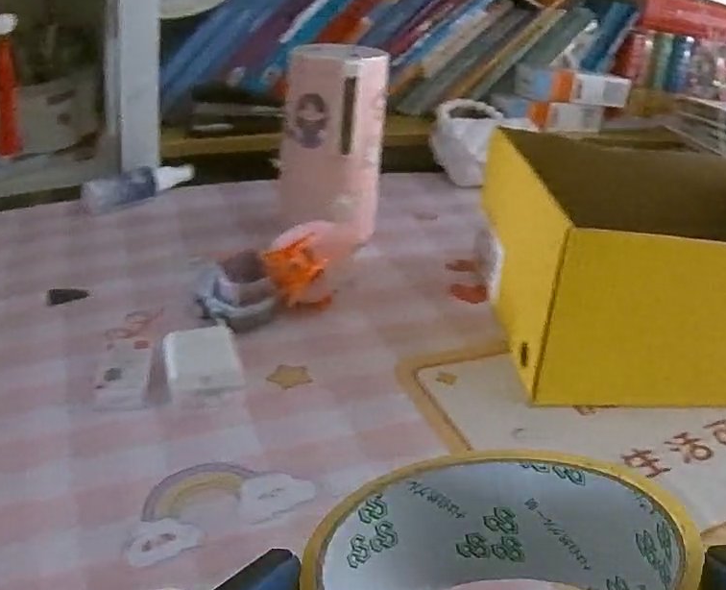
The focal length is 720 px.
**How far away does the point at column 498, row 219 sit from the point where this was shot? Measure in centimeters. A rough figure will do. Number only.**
52

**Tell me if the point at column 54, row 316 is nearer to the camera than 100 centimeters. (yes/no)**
yes

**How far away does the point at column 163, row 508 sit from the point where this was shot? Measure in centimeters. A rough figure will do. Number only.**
34

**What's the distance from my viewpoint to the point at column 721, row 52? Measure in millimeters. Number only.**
924

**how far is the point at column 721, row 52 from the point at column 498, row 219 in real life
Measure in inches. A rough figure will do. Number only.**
26

